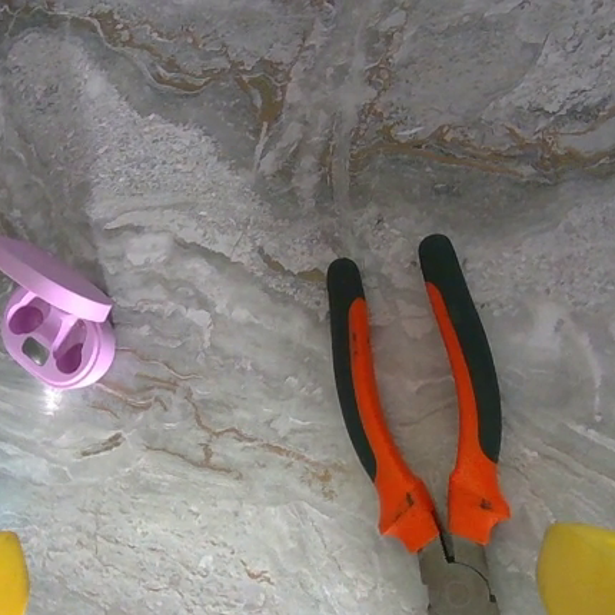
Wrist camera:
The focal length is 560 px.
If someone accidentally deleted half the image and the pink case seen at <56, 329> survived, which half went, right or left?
right
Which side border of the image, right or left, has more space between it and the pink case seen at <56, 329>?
right
